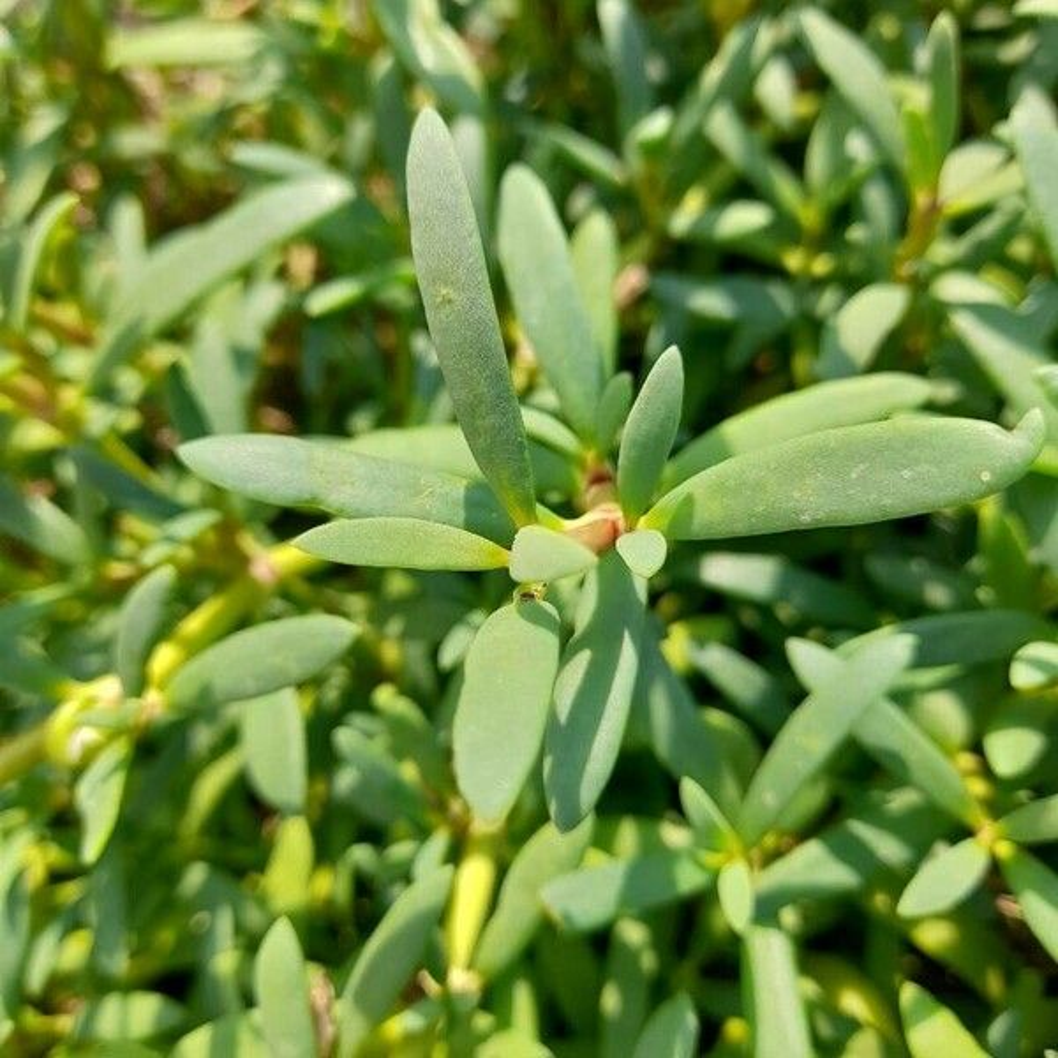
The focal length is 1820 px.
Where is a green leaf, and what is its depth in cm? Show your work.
Position in the image: (464, 314)
Edges: (418, 117), (517, 522)
Apparent span = sqrt((517 - 418)^2 + (522 - 117)^2) = 417 px
Physical span: about 3.7 cm
Distance = focal length * physical span / apparent span = 1820 * 3.7 / 417 = 16.1 cm
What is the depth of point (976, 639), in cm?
19.7
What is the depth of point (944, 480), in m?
0.154
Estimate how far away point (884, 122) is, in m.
0.218
